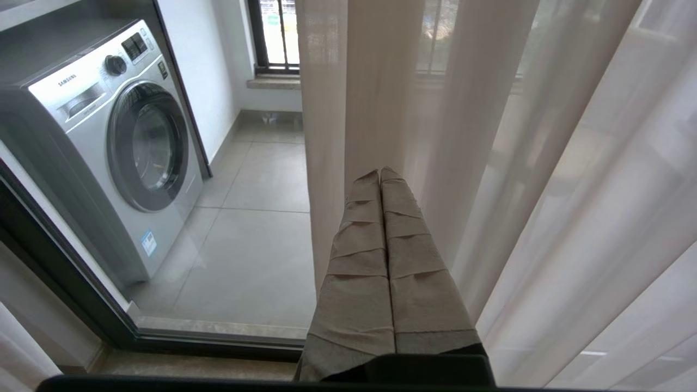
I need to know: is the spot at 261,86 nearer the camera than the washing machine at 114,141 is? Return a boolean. false
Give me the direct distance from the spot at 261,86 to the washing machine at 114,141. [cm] 96.3 cm
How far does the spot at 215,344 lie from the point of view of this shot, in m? 1.103 m
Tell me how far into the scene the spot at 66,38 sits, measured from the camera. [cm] 101.0 cm
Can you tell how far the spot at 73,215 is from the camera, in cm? 105.8 cm
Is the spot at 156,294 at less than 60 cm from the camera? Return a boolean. false
